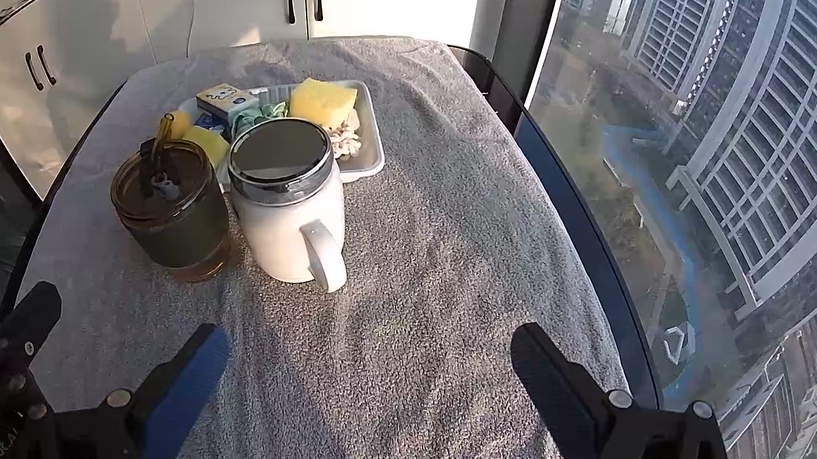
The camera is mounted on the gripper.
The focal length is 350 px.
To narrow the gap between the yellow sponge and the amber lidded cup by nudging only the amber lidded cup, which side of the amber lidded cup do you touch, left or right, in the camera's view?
left
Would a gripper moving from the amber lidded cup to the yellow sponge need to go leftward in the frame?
no
